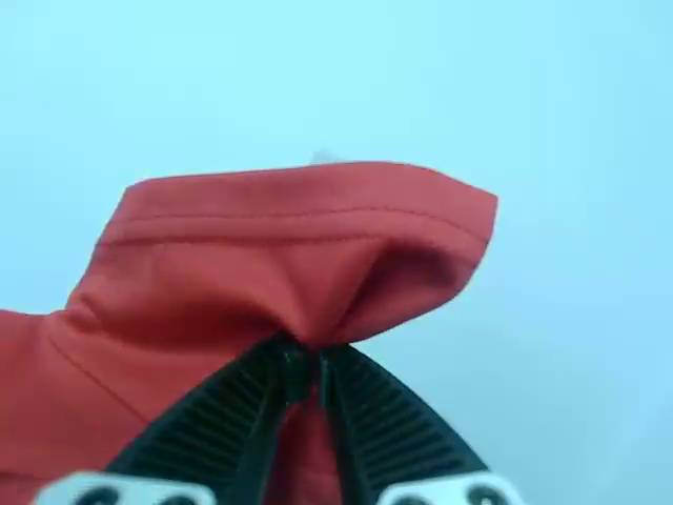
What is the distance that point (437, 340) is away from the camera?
652 millimetres

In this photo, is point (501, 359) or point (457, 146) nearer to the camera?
point (457, 146)

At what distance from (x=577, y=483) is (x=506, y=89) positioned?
1.955ft

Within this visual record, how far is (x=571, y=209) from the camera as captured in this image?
0.622 meters

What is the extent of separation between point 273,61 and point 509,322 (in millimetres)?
454

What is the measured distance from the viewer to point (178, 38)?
532 mm

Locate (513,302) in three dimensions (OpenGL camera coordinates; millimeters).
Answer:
(228, -68, -648)

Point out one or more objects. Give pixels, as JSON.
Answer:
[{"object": "red shirt", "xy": [285, 264]}]

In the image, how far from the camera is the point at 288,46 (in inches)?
21.50

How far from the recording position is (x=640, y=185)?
61.6 cm

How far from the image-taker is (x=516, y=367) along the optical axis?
0.673 metres

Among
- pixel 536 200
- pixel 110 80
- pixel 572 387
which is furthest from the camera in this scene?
pixel 572 387

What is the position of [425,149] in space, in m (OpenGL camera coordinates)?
(0.098, 0.128, -0.590)

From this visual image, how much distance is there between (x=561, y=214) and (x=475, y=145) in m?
0.148

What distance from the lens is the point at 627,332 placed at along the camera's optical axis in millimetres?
668

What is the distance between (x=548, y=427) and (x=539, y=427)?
13 mm

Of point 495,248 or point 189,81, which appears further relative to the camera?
point 495,248

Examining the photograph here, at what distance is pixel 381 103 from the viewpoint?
22.58 inches
